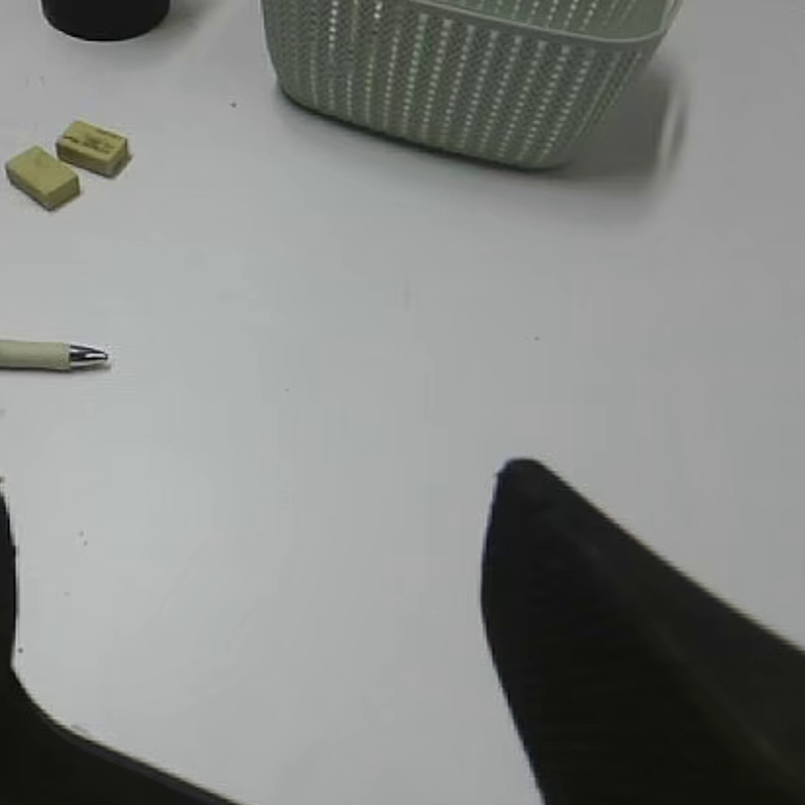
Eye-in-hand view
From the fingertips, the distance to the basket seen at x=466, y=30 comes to 14.9 inches.
